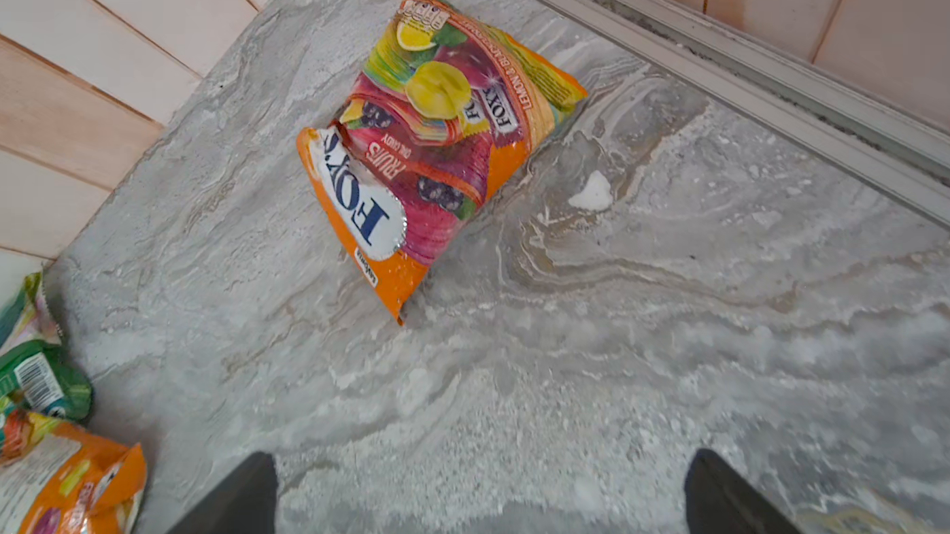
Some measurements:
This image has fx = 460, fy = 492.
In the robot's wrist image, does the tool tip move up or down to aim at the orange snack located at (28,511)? Down.
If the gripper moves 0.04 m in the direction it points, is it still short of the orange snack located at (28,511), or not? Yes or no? Yes.
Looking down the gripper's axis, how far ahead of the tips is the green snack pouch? 0.176 m.
